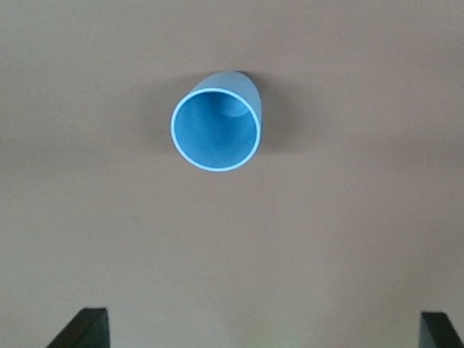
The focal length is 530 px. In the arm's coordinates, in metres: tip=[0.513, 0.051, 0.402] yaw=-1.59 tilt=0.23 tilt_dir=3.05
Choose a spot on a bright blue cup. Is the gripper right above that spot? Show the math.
Bright blue cup: pixel (217, 117)
Where the gripper would land: (295, 57)
Error right in the image ≈ -0.081 m
Error up in the image ≈ -0.057 m
Image right, in the arm's axes = (cos(yaw), sin(yaw)) = (cos(-1.59), sin(-1.59)) = (-0.019, -1.000)
Image up, in the arm's axes = (-sin(yaw), cos(yaw)) = (1.000, -0.019)
Move = error right · image right + error up · image up = -0.081 · (-0.019, -1.000) + (-0.057) · (1.000, -0.019) = (-0.055, 0.082) m
New position = tip + move = (0.513, 0.051) + (-0.055, 0.082) = (0.458, 0.133) m
Distance to move = √((-0.055)² + 0.082²) = 0.099 m
Lined up (within 0.02 m)? 0.099 ≥ 0.02, so no
